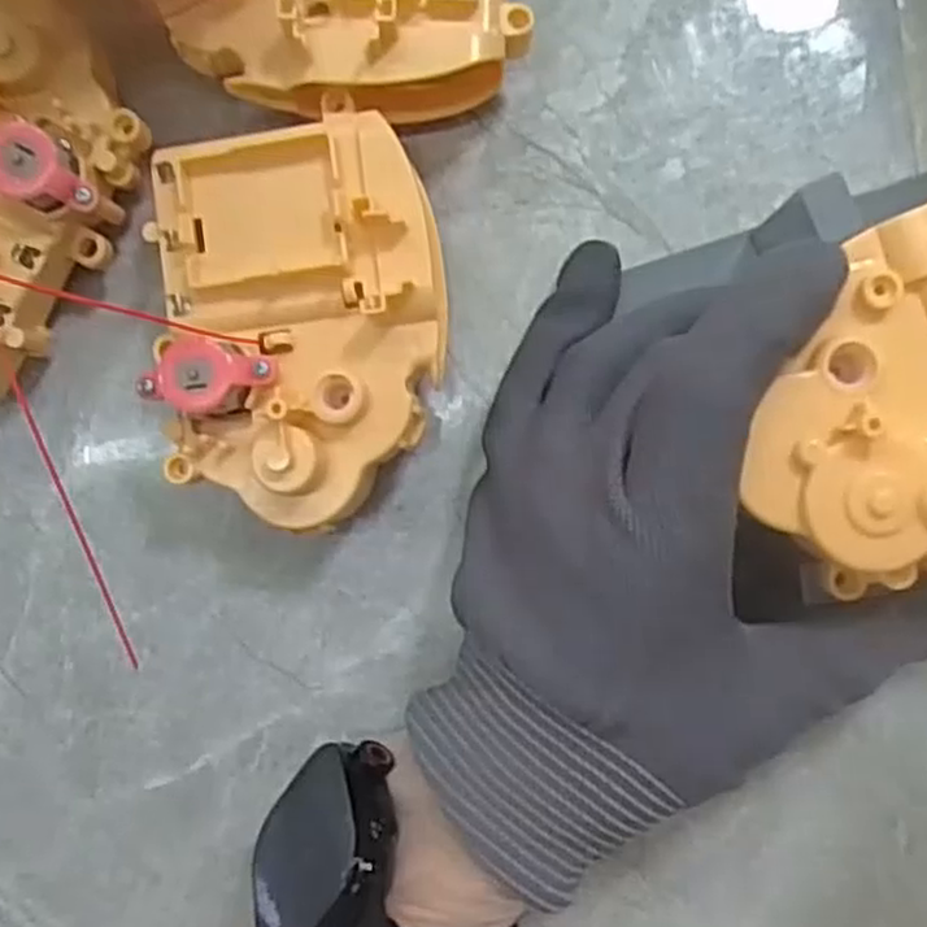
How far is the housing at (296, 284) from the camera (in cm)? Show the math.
Opposite edges: (325, 114), (322, 531)
Actual size ≈ 10.6 cm
Apparent size = √((325 − 322)² + (531 − 114)²) = 417 px
Focal length ≈ 940 px
Depth = focal length × actual size ÷ apparent size = 940 × 10.6 ÷ 417 = 23.9 cm
